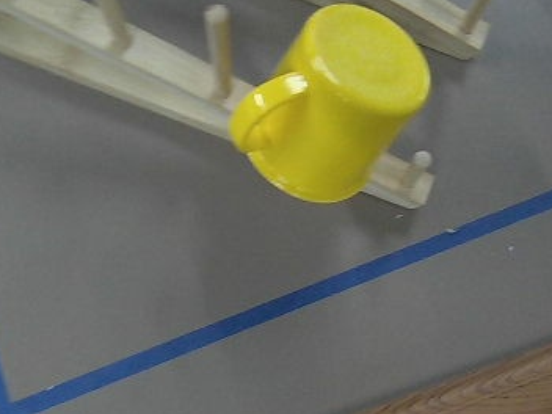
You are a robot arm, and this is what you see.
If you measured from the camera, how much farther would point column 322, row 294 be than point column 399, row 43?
0.102 m
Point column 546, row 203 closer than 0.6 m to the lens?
yes
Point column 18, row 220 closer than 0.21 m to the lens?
no
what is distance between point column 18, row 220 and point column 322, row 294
0.168 m
